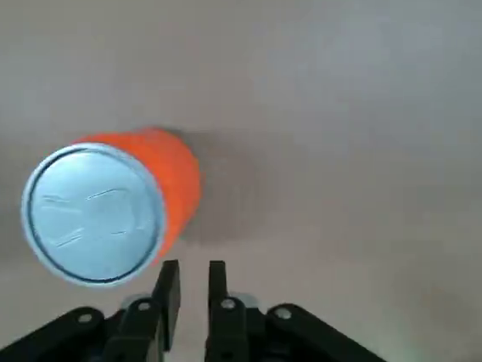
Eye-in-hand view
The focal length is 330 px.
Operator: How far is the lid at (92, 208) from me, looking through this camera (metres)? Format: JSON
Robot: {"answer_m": 0.355}
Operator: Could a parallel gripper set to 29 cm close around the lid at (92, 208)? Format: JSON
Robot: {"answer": true}
